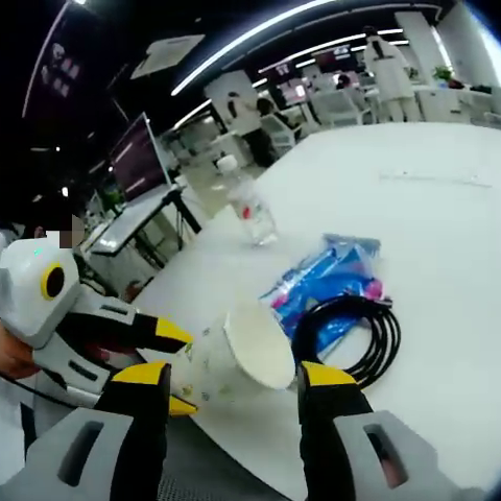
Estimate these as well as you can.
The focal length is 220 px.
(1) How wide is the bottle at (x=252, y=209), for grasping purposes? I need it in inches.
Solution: 1.9
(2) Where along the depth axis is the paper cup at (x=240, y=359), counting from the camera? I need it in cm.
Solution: 10.9
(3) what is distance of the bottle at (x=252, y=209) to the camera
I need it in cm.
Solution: 38.0
